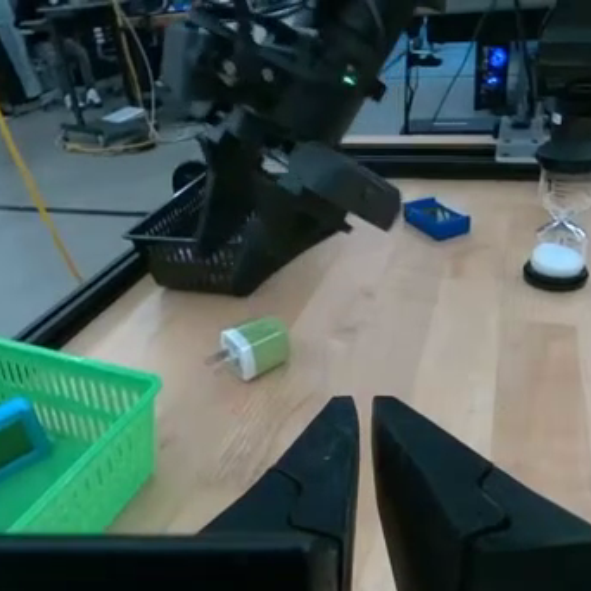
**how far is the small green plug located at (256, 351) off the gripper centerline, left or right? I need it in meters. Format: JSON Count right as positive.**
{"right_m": -0.042}

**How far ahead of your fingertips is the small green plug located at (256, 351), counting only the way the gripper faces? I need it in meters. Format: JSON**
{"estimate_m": 0.219}

